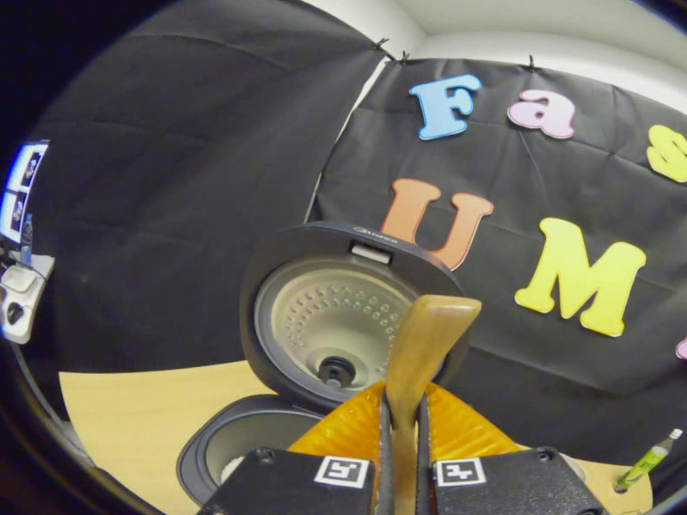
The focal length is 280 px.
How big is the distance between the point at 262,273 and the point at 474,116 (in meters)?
0.93

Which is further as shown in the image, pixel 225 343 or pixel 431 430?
pixel 225 343

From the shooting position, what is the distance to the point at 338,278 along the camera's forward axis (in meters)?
0.23

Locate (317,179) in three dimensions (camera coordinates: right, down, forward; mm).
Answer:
(-108, -339, 1023)

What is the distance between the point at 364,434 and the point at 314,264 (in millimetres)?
160

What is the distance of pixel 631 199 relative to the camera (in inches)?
17.68

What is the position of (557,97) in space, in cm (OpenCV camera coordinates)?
(69.8, -68.5, 59.2)

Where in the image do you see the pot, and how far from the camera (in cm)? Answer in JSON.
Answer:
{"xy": [242, 442], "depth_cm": 26.2}

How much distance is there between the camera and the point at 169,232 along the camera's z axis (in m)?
0.75

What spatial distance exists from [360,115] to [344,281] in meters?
1.01

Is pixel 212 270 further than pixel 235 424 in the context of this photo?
Yes

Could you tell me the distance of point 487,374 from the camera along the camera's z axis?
0.61 meters

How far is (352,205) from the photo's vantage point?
91.8 cm

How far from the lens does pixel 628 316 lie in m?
0.41

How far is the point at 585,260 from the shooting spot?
20.93 inches

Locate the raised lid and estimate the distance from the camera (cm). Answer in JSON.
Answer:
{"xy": [333, 321], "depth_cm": 25.7}

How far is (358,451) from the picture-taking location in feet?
0.24

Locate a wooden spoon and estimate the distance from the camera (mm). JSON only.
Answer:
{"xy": [425, 339], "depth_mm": 101}

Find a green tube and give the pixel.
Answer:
[646, 463]

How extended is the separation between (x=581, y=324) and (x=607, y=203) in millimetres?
415
